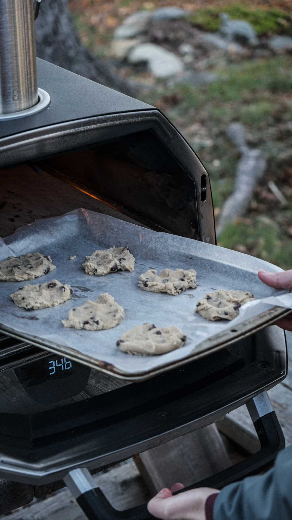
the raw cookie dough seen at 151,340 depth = 86 cm
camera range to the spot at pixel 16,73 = 89 cm
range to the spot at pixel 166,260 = 97 cm
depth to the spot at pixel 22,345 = 88 cm
